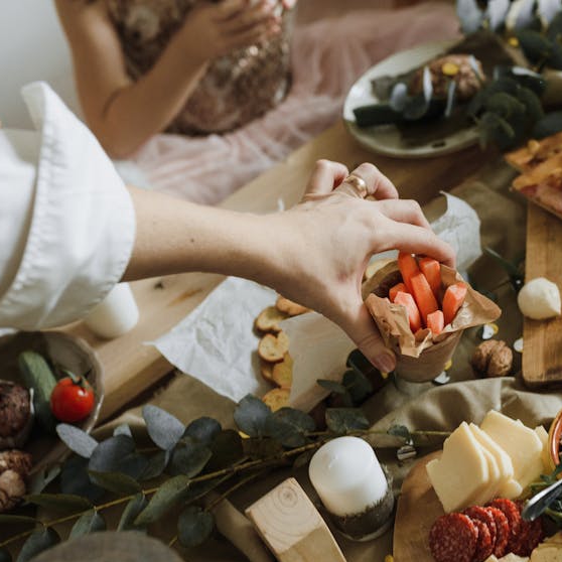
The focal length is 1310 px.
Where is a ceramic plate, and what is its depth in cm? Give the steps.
Location: (390, 132)
Opposite edges: (381, 60), (422, 157)
Span in the image = √((422 - 381)² + (157 - 60)²) = 105 px
Real span ≈ 11.5 cm
Depth = focal length · real span / span in the image = 1310 · 11.5 / 105 = 143.5 cm
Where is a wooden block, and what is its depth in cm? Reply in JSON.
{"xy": [298, 538], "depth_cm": 100.8}
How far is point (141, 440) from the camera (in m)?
1.149
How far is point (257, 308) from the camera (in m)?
1.245
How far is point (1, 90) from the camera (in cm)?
189.1
